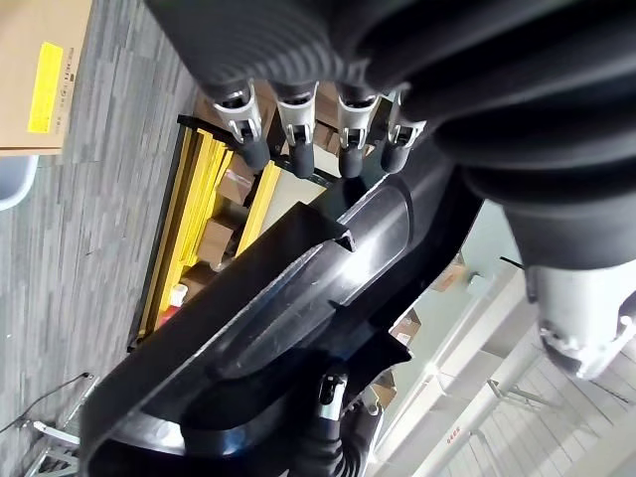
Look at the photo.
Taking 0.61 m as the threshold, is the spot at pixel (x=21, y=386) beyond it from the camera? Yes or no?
yes
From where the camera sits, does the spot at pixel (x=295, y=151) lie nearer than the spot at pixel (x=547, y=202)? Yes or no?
no
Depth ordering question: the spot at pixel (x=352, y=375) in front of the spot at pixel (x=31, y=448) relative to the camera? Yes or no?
yes
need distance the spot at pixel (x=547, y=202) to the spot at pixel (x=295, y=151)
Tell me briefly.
Straight line: 0.103 m.
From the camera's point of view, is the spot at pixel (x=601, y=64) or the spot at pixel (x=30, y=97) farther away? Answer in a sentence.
The more distant is the spot at pixel (x=30, y=97).
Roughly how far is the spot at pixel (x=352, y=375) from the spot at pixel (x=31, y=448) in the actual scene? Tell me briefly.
approx 2.289 m
